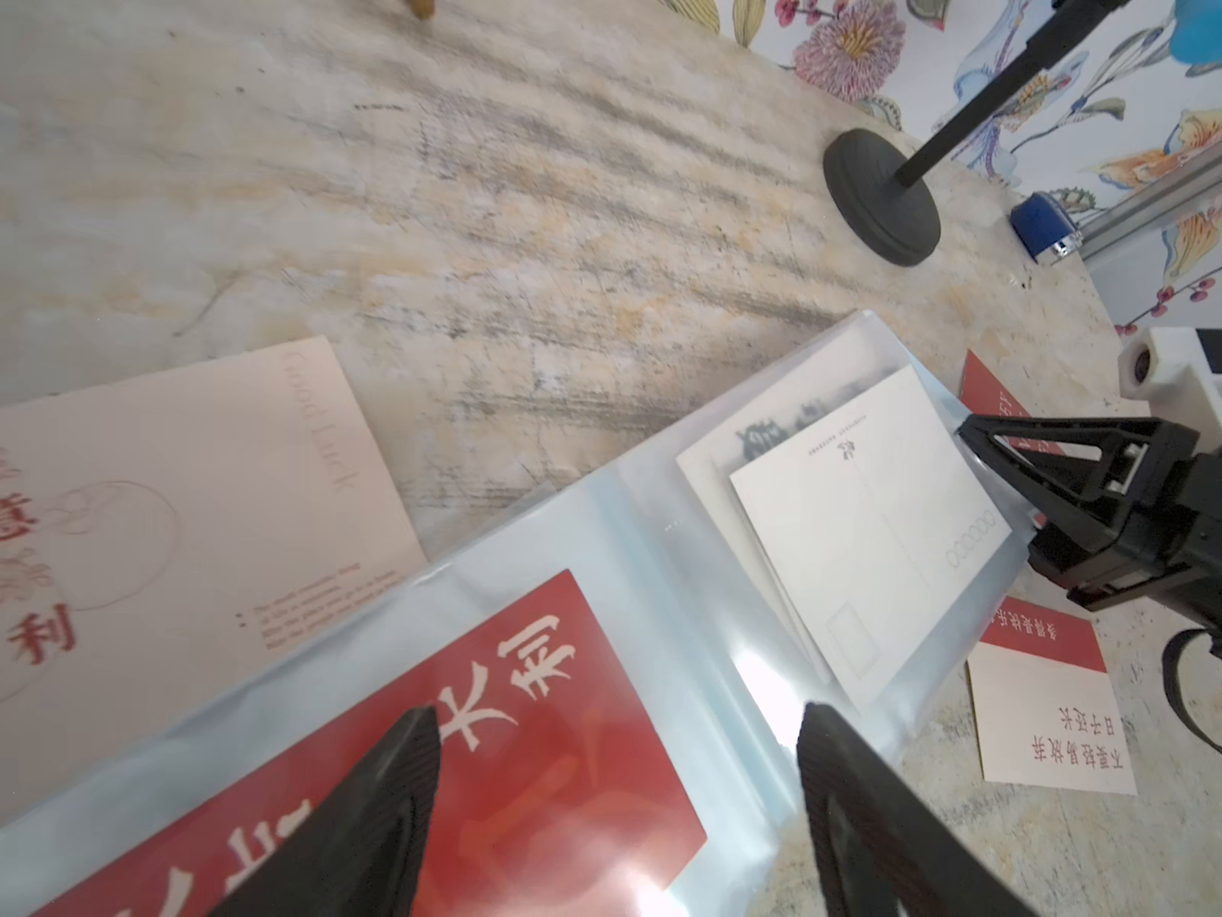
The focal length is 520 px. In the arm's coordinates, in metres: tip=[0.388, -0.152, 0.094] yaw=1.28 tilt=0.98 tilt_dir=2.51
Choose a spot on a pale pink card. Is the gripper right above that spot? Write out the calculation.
Pale pink card: pixel (133, 508)
Where the gripper would land: (516, 724)
Error right in the picture: about -0.108 m
Error up in the picture: about 0.050 m
Picture right, in the arm's axes = (cos(yaw), sin(yaw)) = (cos(1.28), sin(1.28)) = (0.287, 0.958)
Picture up, in the arm's axes = (-sin(yaw), cos(yaw)) = (-0.958, 0.287)
Move = error right * picture right + error up * picture up = -0.108 * (0.287, 0.958) + 0.050 * (-0.958, 0.287) = (-0.079, -0.089) m
Goal = tip + move = (0.388, -0.152) + (-0.079, -0.089) = (0.309, -0.241) m
Length of the move = sqrt((-0.079)^2 + (-0.089)^2) = 0.119 m
Lined up (within 0.02 m)? 0.119 >= 0.02, so no
